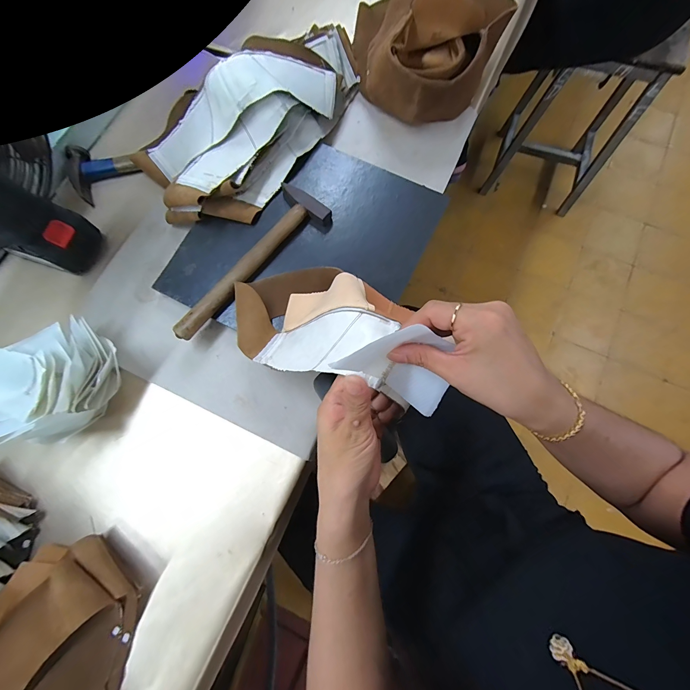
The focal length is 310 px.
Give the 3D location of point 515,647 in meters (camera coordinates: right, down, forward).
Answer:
(0.109, 0.193, 0.200)

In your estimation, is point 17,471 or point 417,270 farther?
point 417,270

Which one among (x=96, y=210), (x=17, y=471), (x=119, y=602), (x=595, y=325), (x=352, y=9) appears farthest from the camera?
(x=595, y=325)

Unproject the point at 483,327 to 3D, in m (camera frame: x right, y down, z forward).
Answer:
(0.093, -0.012, 0.211)

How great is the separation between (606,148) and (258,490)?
138.9 centimetres

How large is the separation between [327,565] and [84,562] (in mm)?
290

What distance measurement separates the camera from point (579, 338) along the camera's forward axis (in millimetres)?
1134

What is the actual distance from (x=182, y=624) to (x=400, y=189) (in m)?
0.60

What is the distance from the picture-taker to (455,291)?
3.957ft

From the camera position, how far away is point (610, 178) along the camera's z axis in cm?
127.7

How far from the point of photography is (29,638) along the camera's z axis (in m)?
0.31

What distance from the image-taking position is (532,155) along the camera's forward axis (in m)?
1.20

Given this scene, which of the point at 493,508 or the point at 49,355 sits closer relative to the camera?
the point at 49,355

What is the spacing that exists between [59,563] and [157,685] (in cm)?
16.7

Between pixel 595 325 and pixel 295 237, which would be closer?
pixel 295 237

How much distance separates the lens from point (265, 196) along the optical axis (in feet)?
1.44

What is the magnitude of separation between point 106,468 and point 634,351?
5.021 ft

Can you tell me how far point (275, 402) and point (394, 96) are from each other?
1.493 feet

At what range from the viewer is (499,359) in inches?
8.37

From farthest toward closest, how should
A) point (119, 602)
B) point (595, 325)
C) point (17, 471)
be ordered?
1. point (595, 325)
2. point (17, 471)
3. point (119, 602)

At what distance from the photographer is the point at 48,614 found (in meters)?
0.32

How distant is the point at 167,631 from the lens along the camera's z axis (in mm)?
346

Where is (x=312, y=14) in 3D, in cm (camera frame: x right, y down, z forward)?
(-5.7, -57.7, 54.4)
